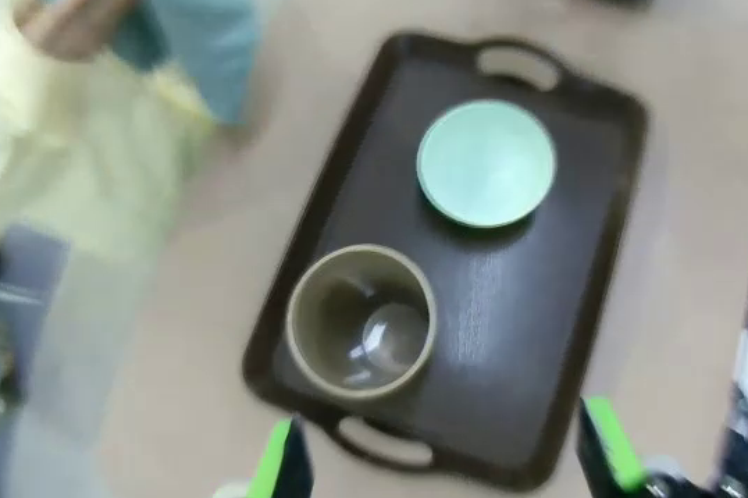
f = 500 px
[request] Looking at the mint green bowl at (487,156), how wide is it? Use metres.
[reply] 0.118 metres.
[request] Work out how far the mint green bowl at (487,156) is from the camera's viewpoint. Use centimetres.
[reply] 43.5 centimetres.
